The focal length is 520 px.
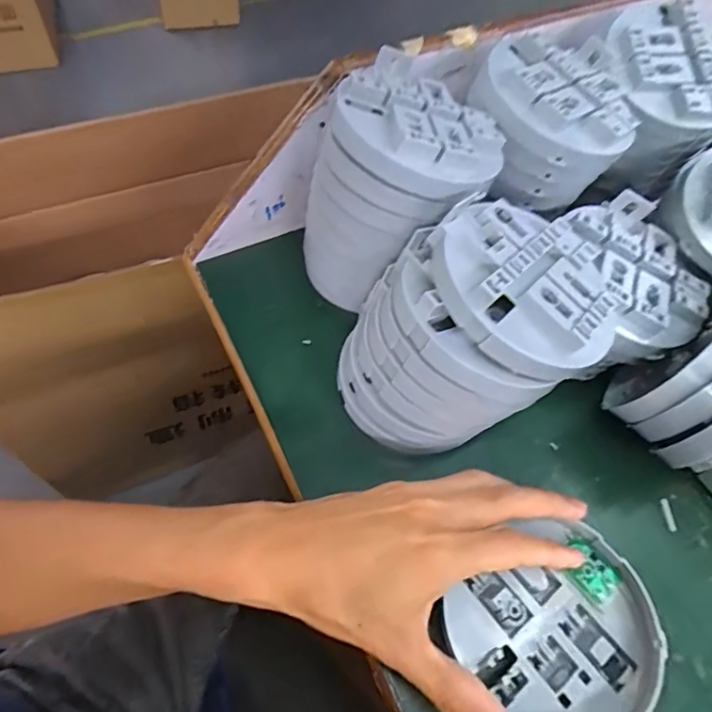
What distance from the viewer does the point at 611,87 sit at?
0.34 m

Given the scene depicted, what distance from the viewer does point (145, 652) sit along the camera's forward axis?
44.5 cm

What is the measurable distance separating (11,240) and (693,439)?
34.17 inches

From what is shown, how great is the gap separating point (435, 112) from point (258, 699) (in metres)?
0.97

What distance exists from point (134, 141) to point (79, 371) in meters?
0.33

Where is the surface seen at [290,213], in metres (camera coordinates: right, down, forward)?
(-0.053, -0.114, 0.404)

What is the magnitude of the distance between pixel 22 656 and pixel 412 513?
0.39m

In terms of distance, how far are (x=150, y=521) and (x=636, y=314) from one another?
0.30m

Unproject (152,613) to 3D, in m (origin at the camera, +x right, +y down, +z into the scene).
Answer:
(-0.178, 0.222, 0.462)

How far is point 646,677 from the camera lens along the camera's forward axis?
274 millimetres

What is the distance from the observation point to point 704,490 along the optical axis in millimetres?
350

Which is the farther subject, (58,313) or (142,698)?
(58,313)

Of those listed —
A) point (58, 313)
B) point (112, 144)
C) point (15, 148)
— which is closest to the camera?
point (58, 313)

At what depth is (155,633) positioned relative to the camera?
454mm

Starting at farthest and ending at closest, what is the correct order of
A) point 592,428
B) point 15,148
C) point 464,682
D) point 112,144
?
point 112,144 > point 15,148 > point 592,428 > point 464,682

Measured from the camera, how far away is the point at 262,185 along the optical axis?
1.210ft

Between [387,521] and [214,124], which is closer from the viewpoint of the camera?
[387,521]

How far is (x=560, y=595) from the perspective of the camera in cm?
29.8

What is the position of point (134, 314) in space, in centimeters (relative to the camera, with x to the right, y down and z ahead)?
(-25.9, -5.0, 59.2)

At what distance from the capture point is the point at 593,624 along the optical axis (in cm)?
29.2

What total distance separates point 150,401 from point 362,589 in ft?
1.96

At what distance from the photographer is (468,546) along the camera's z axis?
0.27 metres
